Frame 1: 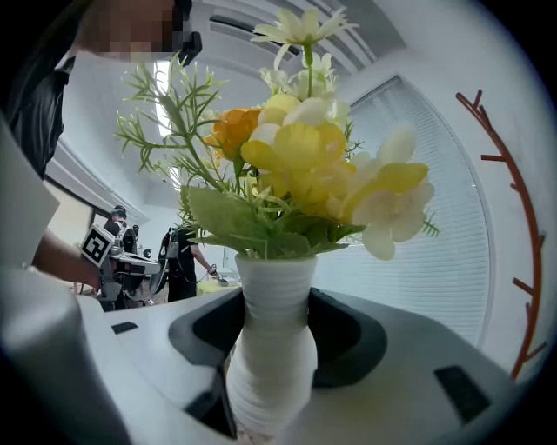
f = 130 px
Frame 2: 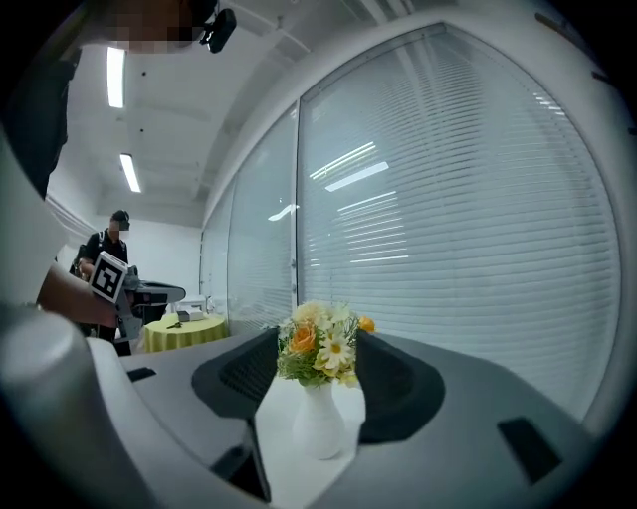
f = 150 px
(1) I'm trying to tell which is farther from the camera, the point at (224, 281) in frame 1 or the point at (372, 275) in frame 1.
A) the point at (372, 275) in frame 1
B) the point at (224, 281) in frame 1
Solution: B) the point at (224, 281) in frame 1
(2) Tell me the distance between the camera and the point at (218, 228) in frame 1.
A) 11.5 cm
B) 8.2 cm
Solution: B) 8.2 cm
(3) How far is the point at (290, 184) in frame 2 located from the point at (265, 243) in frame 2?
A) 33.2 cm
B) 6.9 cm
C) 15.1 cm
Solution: A) 33.2 cm
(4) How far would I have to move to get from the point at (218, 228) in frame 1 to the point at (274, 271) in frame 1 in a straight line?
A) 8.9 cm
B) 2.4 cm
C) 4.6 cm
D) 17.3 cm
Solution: C) 4.6 cm
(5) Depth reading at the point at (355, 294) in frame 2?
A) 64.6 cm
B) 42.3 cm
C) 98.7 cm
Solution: B) 42.3 cm
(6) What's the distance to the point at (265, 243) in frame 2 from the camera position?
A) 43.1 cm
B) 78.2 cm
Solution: B) 78.2 cm
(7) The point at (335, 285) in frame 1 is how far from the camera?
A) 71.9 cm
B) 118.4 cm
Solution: A) 71.9 cm
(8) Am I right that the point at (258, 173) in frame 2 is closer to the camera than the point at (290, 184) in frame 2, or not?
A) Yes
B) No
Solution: B) No
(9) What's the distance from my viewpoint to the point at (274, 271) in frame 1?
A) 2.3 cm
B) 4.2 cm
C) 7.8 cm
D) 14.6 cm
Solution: C) 7.8 cm
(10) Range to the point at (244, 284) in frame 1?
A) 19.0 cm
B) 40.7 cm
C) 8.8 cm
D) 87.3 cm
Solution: C) 8.8 cm
